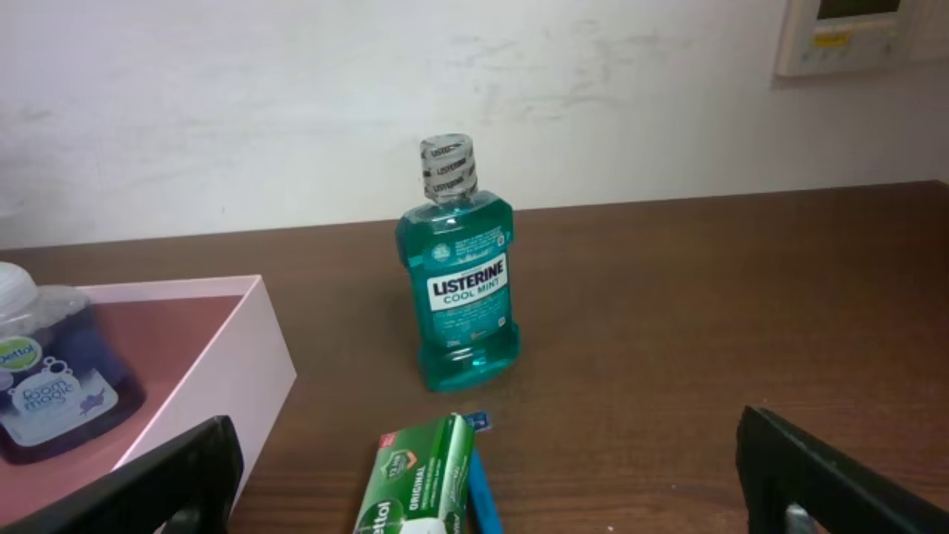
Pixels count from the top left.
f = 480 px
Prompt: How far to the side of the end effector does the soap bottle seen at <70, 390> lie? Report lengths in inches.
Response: 10.4 to the left

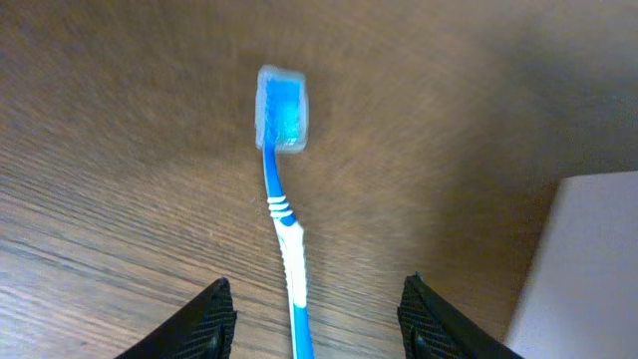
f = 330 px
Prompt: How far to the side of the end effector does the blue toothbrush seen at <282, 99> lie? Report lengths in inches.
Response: 0.7 to the left

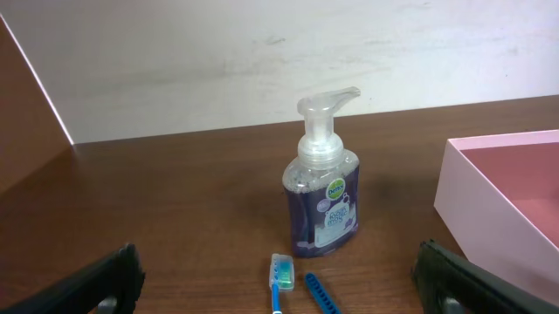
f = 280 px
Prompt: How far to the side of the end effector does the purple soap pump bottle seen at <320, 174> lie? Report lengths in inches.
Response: 1.5 to the right

